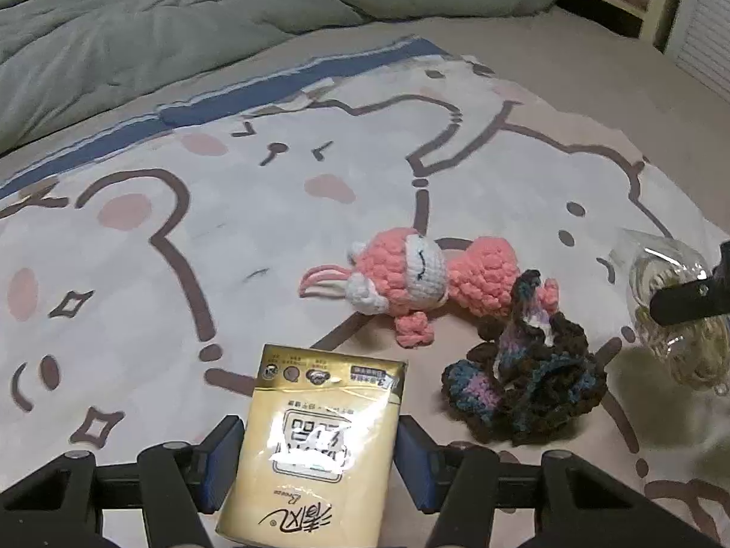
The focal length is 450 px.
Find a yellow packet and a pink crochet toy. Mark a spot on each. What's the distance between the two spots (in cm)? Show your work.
Yellow packet: at (321, 423), depth ≈ 14.4 cm
Pink crochet toy: at (401, 274), depth ≈ 25.4 cm
Offset across the image ≈ 7.6 cm
Depth offset = 25.4 − 14.4 = 11.0 cm
Straight-line distance = √(offset across the image² + depth offset²) = √(7.6² + 11.0²) = 13.4 cm
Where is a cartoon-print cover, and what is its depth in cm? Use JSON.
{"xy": [101, 307], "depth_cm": 27.9}
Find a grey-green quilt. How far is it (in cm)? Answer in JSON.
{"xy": [38, 47], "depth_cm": 42.2}
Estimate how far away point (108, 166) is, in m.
0.361
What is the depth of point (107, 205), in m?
0.335
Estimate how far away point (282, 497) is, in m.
0.134
